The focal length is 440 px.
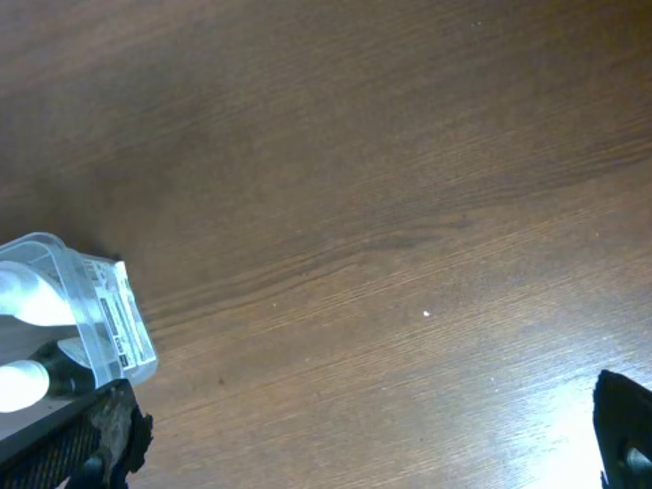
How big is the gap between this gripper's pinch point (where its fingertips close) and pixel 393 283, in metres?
0.297

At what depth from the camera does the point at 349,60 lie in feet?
1.354

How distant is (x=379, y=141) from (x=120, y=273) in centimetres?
26.4

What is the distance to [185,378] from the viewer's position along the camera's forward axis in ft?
1.298

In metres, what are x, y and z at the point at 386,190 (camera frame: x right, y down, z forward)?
(0.055, -0.048, 0.396)

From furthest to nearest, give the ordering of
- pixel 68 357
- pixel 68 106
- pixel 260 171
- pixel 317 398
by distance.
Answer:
pixel 68 106 > pixel 260 171 > pixel 317 398 > pixel 68 357

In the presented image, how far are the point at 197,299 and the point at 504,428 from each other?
0.948 feet

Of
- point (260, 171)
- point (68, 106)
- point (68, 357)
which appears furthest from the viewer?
point (68, 106)

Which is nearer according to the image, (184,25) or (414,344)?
(414,344)

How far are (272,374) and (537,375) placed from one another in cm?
22.8

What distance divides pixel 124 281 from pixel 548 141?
40.3 cm

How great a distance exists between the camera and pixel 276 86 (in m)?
0.417

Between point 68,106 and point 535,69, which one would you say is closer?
point 535,69

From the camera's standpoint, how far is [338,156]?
403 mm

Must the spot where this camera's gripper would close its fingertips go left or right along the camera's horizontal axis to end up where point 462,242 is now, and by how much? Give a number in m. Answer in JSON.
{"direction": "right", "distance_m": 0.116}

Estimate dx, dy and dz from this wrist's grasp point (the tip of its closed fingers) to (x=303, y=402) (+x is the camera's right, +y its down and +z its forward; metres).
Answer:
(-0.023, 0.103, 0.289)

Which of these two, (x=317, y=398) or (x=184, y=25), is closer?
(x=317, y=398)

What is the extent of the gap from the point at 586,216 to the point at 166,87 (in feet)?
1.329

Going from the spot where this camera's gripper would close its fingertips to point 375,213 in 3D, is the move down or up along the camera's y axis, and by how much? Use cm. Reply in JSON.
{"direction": "up", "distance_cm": 6.2}

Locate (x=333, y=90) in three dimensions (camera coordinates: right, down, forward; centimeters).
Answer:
(0.8, -14.4, 41.1)

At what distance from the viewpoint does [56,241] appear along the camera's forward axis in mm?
345

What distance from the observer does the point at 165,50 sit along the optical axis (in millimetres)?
432

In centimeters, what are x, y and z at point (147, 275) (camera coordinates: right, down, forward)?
(-16.2, 2.8, 40.9)

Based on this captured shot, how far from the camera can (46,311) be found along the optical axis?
331 millimetres

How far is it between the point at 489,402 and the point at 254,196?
10.79 inches

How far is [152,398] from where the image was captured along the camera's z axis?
1.301 feet

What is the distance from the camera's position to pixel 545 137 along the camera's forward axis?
0.386 meters
